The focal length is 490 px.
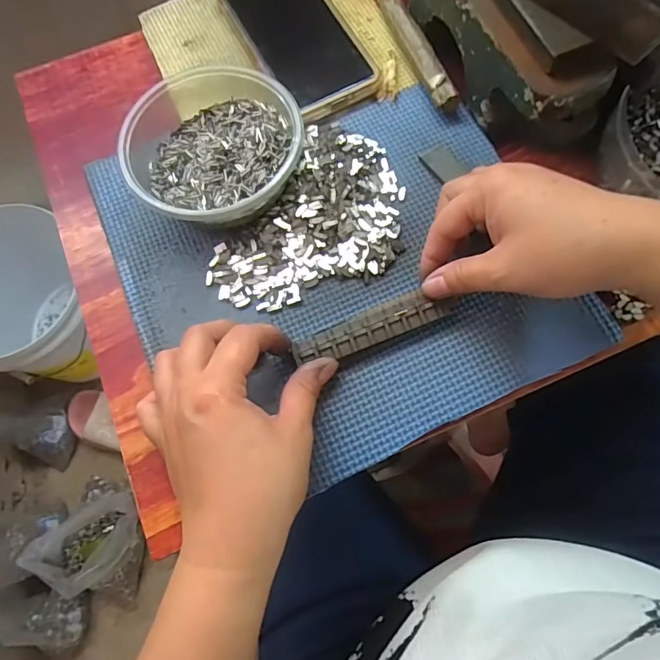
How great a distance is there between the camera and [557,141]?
34.6 centimetres

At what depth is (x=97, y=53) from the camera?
413mm

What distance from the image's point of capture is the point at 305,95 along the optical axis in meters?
0.357

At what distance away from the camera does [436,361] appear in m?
0.299

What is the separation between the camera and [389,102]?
0.366 m

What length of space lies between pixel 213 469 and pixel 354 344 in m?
0.112

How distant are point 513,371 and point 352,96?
229mm

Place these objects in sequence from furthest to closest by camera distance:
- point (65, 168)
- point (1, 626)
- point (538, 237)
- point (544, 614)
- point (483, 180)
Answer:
point (1, 626)
point (65, 168)
point (544, 614)
point (483, 180)
point (538, 237)

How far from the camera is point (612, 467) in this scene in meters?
0.410

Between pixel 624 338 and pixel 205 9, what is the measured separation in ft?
1.346

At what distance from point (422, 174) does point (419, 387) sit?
0.499 ft

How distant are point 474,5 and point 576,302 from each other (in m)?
0.196

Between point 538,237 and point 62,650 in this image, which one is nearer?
point 538,237

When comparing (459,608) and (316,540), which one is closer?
(459,608)

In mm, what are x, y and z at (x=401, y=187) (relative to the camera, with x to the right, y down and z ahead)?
(50, -99, 338)

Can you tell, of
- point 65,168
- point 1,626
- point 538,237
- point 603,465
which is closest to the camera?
point 538,237

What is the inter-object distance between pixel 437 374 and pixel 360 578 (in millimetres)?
228

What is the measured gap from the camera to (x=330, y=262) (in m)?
0.319

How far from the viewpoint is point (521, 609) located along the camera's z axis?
297 millimetres

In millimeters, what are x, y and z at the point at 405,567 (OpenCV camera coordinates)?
(67, 209, 430)

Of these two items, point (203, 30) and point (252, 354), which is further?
point (203, 30)

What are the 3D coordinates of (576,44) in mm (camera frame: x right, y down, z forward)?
(137, -159, 272)

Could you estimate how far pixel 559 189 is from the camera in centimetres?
23.2
